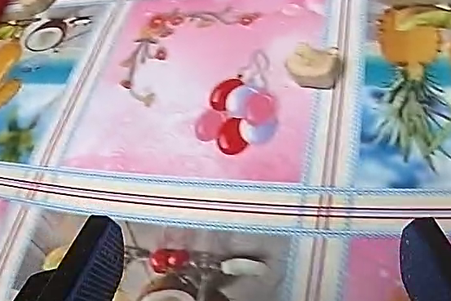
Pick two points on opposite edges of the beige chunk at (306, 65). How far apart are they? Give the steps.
True size ≈ 2.7 cm
Edges: (285, 61), (340, 73)
Size in pixels = √((340 - 285)² + (73 - 61)²) = 56 px
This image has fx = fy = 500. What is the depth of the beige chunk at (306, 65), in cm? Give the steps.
Depth = focal length · true size / size in pixels = 500 · 2.7 / 56 = 24.1 cm
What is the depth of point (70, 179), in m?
0.236
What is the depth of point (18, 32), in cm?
32.5
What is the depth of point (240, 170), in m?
0.220
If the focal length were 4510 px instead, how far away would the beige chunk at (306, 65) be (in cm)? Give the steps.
Depth = focal length · true size / size in pixels = 4510 · 2.7 / 56 = 217.4 cm
